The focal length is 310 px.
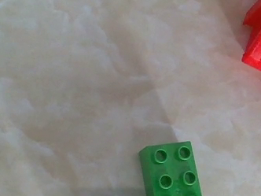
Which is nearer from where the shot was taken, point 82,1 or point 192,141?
point 192,141

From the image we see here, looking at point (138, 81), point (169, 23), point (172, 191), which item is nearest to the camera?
point (172, 191)

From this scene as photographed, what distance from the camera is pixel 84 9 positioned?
0.25 metres

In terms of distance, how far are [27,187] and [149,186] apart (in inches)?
3.08

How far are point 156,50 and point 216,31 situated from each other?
59 mm

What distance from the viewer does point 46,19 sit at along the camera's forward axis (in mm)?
238

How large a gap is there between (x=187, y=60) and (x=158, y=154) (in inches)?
3.51

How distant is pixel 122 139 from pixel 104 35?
83 mm

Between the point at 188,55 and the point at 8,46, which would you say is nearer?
the point at 8,46

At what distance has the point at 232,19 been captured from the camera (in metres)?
0.28

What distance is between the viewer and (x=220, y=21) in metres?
0.27

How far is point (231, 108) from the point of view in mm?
243

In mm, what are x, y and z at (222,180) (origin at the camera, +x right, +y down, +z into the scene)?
(67, 60, 221)

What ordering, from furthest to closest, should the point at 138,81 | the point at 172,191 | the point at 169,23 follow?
1. the point at 169,23
2. the point at 138,81
3. the point at 172,191

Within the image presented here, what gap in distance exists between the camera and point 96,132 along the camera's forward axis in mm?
215

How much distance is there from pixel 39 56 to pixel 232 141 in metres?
0.16

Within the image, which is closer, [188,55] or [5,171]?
[5,171]

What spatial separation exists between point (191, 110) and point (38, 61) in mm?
119

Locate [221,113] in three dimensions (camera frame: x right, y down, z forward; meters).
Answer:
(0.070, 0.012, 0.240)

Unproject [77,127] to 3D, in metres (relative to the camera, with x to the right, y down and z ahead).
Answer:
(-0.037, 0.021, 0.213)

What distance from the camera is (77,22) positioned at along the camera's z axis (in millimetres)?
242

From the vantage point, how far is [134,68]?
238mm

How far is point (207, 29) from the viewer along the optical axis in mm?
266
